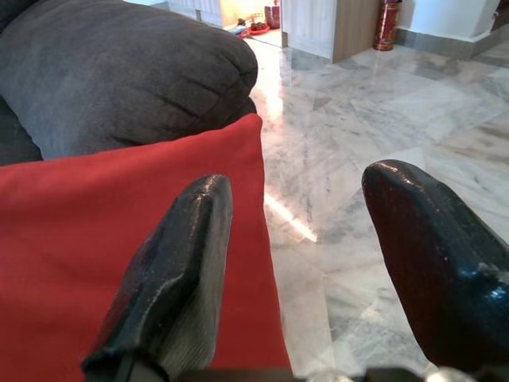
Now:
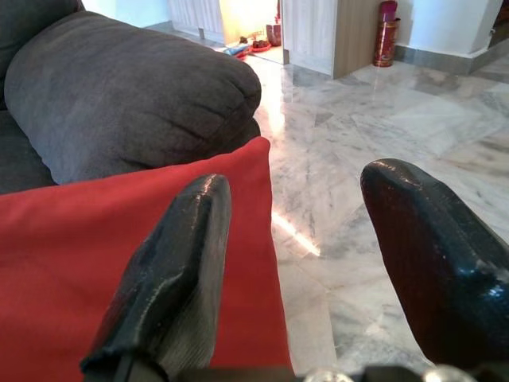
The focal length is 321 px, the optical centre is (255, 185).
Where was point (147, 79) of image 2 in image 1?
[139, 54]
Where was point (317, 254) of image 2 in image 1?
[314, 239]
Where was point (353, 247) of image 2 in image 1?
[350, 232]
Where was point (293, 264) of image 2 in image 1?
[289, 249]
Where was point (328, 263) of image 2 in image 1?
[324, 248]
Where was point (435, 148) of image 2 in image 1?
[434, 133]
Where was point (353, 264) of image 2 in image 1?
[349, 249]
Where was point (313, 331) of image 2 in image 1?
[309, 314]
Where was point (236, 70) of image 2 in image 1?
[232, 45]
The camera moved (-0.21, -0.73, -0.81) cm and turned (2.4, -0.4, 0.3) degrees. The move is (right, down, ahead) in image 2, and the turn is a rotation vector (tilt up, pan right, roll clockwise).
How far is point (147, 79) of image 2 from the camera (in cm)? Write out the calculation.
Same point in image 1: (139, 54)
Lens distortion: small
Corrected for the turn = (139, 54) rotated by (-2.4, 0.4, -0.3) degrees = (143, 70)
Disparity in y = 70 - 79 = -9 px, too small to triangulate
Estimated depth ~ 34.8 cm
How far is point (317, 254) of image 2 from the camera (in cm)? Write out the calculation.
Same point in image 1: (314, 239)
Lens distortion: small
Corrected for the turn = (314, 239) rotated by (-2.4, 0.4, -0.3) degrees = (317, 253)
Disparity in y = 253 - 254 = -1 px, too small to triangulate
Estimated depth ~ 84.5 cm
